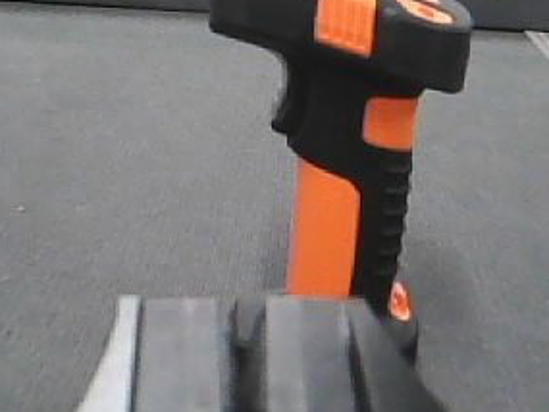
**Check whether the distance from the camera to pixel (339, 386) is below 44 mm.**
no

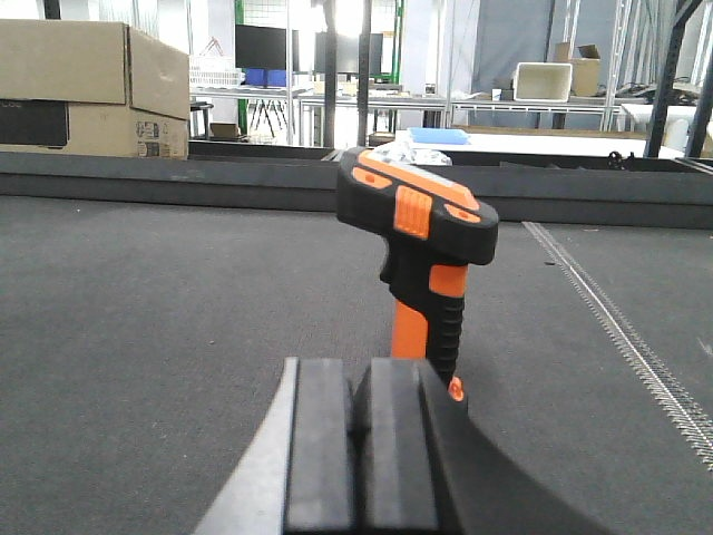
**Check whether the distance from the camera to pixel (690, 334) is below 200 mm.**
no

